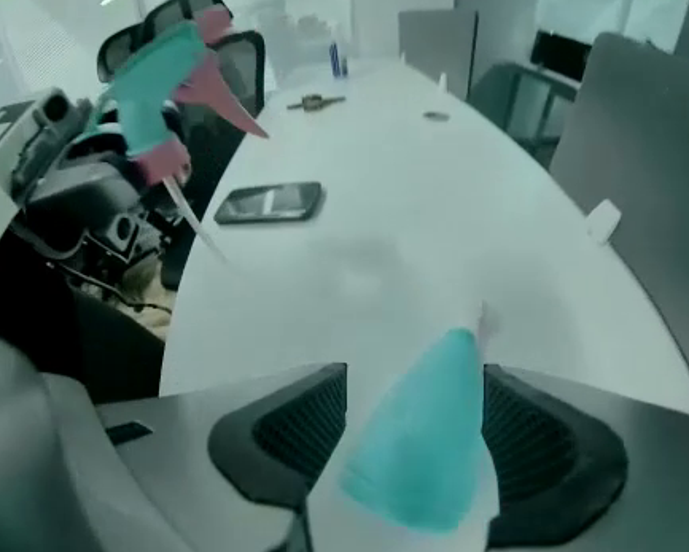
I want to know how far the surface at x=350, y=88 is from the camera. Tell me briefly. -> 69.4 cm or so.
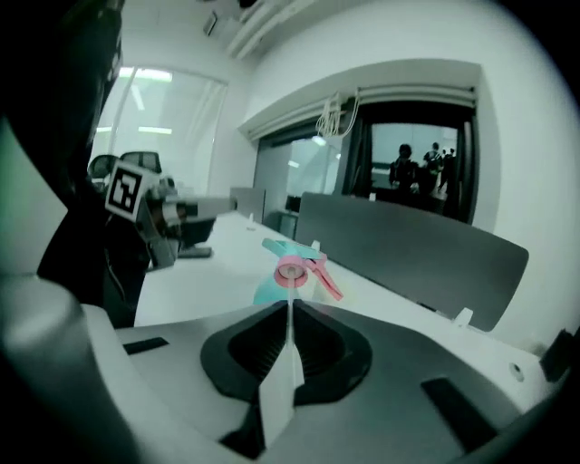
I want to know how far the surface at x=369, y=173 is from the camera. Tell me briefly. -> 90.7 cm or so.
